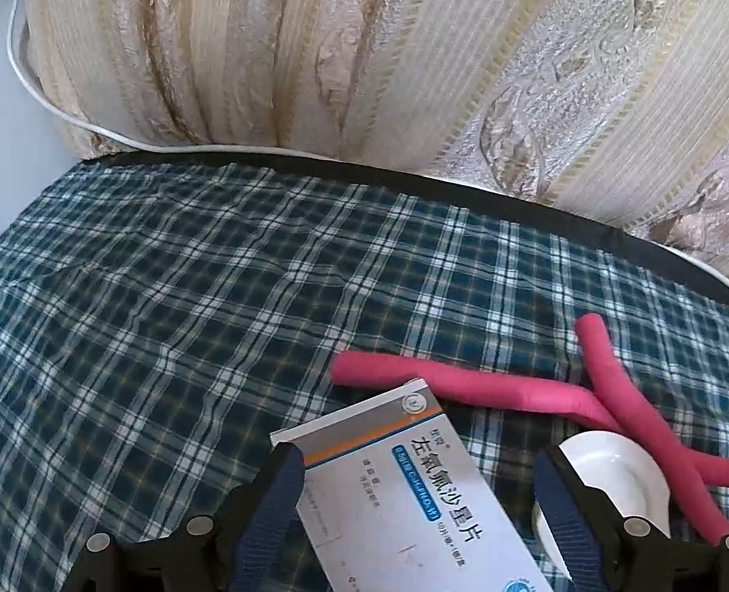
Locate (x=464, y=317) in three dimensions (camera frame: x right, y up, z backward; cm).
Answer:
(5.2, -1.1, -19.4)

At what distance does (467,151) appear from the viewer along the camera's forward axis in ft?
0.892

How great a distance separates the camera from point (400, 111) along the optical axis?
10.34 inches

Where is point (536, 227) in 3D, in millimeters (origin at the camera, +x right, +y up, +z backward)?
(124, 54, -259)

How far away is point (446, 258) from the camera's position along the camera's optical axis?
22.7cm

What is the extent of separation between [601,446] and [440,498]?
70 mm

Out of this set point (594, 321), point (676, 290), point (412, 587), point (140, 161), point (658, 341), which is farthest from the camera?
point (140, 161)

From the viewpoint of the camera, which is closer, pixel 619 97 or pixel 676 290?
pixel 619 97

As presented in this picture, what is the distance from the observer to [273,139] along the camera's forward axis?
1.050 feet

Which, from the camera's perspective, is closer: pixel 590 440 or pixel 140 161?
pixel 590 440

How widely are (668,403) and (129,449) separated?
0.271 metres

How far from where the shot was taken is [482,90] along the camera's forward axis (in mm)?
227

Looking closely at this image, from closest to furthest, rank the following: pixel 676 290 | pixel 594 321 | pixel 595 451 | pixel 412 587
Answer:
pixel 412 587 → pixel 595 451 → pixel 594 321 → pixel 676 290

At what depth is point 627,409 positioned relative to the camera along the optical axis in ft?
0.419

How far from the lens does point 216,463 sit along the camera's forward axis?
136 mm

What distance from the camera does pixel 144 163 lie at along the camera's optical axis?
0.316 meters

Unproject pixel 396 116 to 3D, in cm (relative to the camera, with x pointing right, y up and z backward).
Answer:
(2.0, 13.8, -26.8)

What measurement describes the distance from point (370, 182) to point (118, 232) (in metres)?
0.197

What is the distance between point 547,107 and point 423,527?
0.863 ft

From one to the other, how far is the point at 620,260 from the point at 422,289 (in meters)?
0.166

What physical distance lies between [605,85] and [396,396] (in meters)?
0.243

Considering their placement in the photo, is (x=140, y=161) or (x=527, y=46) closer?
(x=527, y=46)

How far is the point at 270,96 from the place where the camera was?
27.9cm
